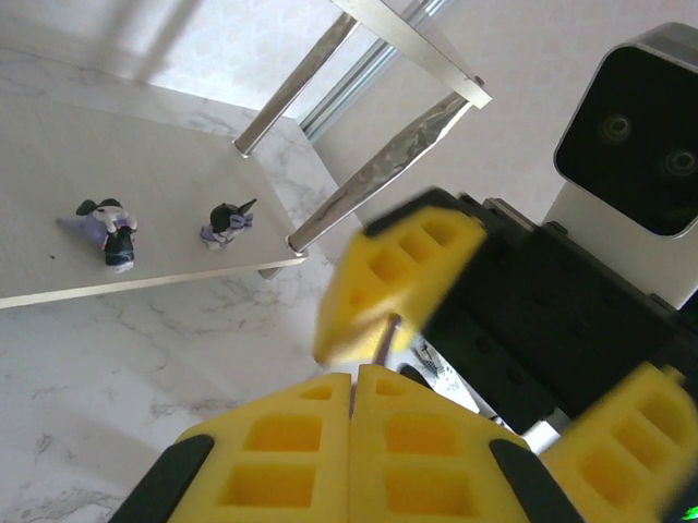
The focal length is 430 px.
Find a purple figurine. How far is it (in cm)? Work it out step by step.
Pixel: (107, 226)
Opposite edges: (80, 205), (133, 251)
Apparent span = sqrt((133 - 80)^2 + (251 - 205)^2) = 70 px
Real span: about 5.3 cm
Distance = focal length * real span / apparent span = 430 * 5.3 / 70 = 32.6 cm
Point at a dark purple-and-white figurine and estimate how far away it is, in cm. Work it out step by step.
Pixel: (229, 218)
Opposite edges: (203, 240), (256, 200)
Apparent span = sqrt((256 - 203)^2 + (240 - 200)^2) = 66 px
Real span: about 6.7 cm
Distance = focal length * real span / apparent span = 430 * 6.7 / 66 = 43.7 cm
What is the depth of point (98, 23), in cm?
50.7
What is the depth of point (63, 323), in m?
0.360
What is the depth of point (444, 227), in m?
0.138
